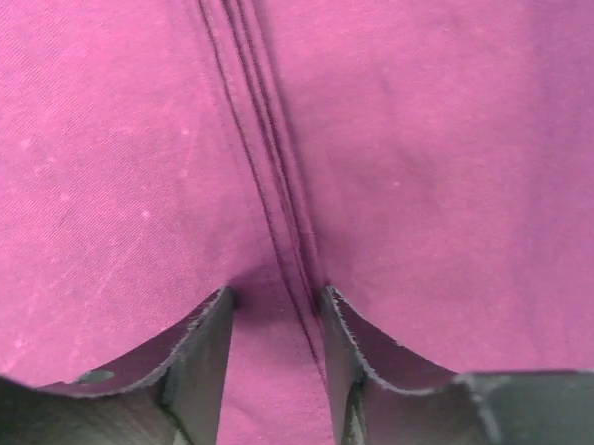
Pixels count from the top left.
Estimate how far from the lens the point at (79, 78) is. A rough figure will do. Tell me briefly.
Roughly 14 centimetres.
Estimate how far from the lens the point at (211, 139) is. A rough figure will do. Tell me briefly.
Roughly 15 centimetres.
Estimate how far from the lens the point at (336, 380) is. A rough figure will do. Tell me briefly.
Roughly 10 centimetres.
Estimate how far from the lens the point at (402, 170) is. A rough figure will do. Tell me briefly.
Roughly 15 centimetres.
